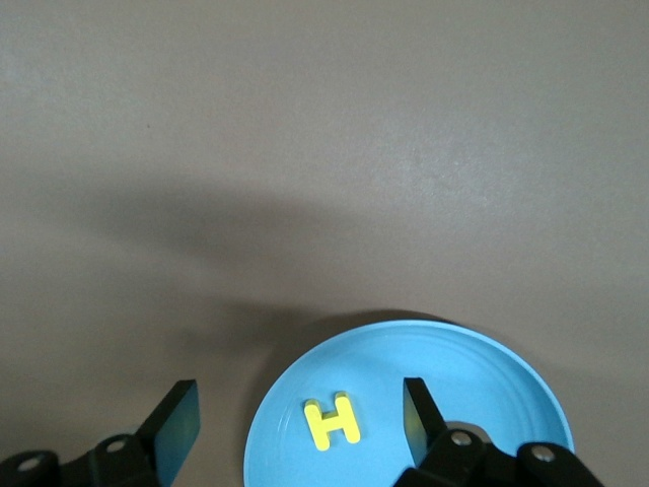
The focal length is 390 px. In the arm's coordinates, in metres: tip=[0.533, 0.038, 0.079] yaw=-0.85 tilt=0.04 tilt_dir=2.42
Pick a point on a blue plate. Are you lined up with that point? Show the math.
Blue plate: pixel (487, 355)
Going straight down, the gripper lands at: (313, 325)
Gap right in the image: about 0.105 m
Gap up in the image: about -0.017 m
Image right, in the arm's axes = (cos(yaw), sin(yaw)) = (cos(-0.85), sin(-0.85)) = (0.660, -0.751)
Image up, in the arm's axes = (-sin(yaw), cos(yaw)) = (0.751, 0.660)
Move = gap right * image right + gap up * image up = 0.105 * (0.660, -0.751) + (-0.017) * (0.751, 0.660) = (0.057, -0.090) m
Target = tip + move = (0.533, 0.038) + (0.057, -0.090) = (0.590, -0.052) m
Length of the move = sqrt(0.057^2 + (-0.090)^2) = 0.107 m
Lined up (within 0.02 m)? 0.107 >= 0.02, so no
